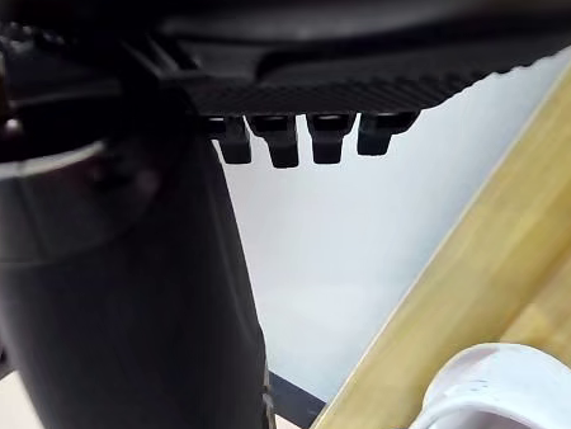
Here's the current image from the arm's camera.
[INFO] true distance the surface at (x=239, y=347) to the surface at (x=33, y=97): 0.05 m.
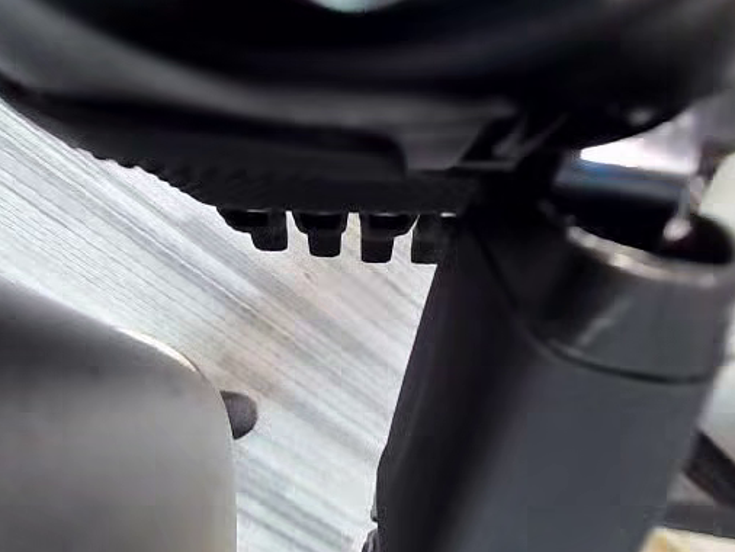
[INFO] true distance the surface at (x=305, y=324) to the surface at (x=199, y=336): 0.14 m.
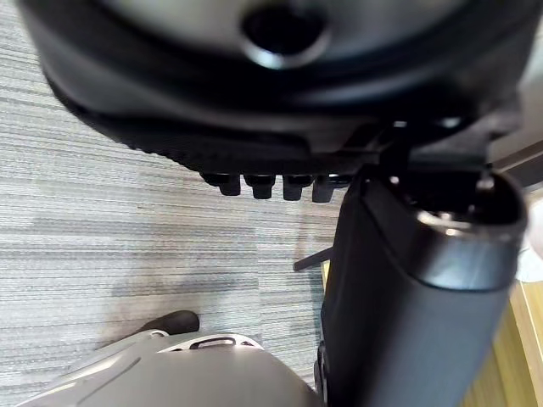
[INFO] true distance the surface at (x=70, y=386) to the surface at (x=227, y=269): 0.47 m.
